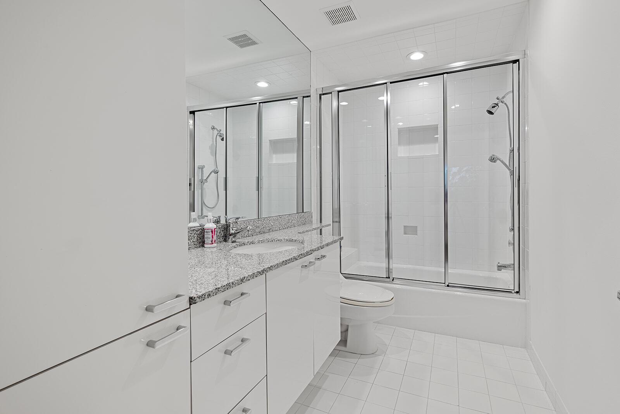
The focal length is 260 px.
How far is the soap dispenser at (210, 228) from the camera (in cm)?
140.4
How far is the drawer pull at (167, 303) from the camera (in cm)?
62.9
